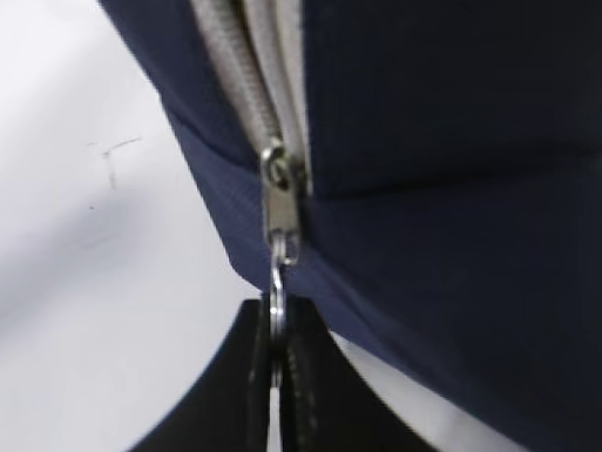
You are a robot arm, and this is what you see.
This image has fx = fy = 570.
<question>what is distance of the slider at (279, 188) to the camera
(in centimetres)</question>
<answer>10.7 centimetres</answer>
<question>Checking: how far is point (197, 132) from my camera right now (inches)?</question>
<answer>4.3 inches</answer>
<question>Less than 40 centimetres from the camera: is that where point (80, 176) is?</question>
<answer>yes</answer>
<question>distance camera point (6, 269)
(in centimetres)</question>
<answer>25.0 centimetres</answer>
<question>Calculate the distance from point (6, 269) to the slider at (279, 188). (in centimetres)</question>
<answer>19.2 centimetres</answer>
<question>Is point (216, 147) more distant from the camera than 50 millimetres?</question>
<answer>yes</answer>
